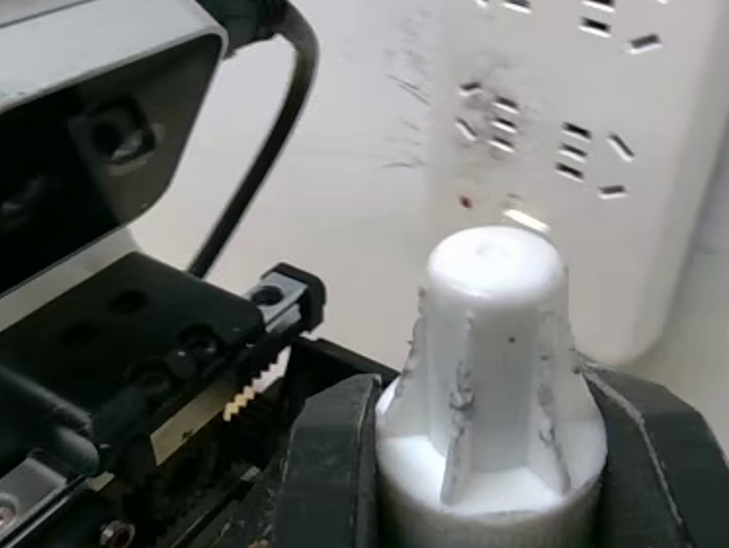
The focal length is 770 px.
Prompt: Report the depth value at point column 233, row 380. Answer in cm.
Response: Along the camera's viewing axis, point column 233, row 380 is 13.5 centimeters out.

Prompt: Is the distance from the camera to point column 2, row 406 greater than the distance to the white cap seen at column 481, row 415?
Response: yep

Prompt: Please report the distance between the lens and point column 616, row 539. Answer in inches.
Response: Along the camera's viewing axis, point column 616, row 539 is 3.0 inches out.

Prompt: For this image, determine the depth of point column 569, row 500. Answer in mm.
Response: The estimated depth of point column 569, row 500 from the camera is 74 millimeters.

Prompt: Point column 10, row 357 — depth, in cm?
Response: Looking through the camera, point column 10, row 357 is about 12.3 centimeters away.

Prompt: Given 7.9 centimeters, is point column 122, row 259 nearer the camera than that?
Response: nope

